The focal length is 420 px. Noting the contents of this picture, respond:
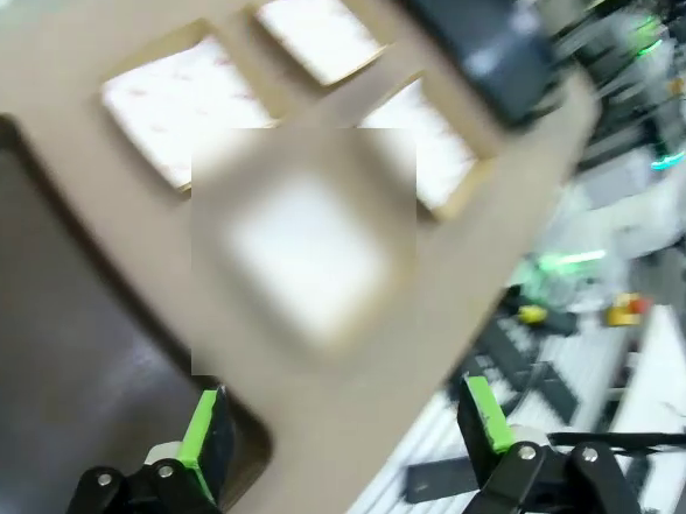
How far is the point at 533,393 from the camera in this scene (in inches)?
27.15

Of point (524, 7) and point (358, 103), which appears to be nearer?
point (358, 103)

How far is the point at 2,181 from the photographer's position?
0.920 ft

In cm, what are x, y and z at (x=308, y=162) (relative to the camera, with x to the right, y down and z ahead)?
(-3.4, -9.4, 41.4)

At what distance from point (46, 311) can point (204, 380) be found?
145mm

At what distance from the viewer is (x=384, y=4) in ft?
1.69

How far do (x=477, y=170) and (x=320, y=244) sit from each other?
24.5 centimetres

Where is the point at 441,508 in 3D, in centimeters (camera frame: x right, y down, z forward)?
(15.0, 37.8, 54.6)

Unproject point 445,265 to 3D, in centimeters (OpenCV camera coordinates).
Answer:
(11.4, 0.9, 46.1)

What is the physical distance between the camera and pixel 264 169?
39.2 cm

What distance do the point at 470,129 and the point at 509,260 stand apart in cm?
17.8

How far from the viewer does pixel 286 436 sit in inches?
13.61

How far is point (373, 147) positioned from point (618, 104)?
206.2 cm

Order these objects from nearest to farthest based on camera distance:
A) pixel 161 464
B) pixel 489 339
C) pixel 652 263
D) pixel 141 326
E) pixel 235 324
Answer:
1. pixel 161 464
2. pixel 141 326
3. pixel 235 324
4. pixel 489 339
5. pixel 652 263

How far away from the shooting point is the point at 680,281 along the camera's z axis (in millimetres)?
2674

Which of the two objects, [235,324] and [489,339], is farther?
[489,339]

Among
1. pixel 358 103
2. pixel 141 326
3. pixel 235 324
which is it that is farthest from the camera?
pixel 358 103

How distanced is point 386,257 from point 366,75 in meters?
0.22

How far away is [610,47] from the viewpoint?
161.3 cm

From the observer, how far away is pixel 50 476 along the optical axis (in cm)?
24.7

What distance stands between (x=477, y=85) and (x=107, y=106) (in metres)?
0.47

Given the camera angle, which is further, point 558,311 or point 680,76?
point 680,76

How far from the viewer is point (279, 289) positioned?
1.227 ft
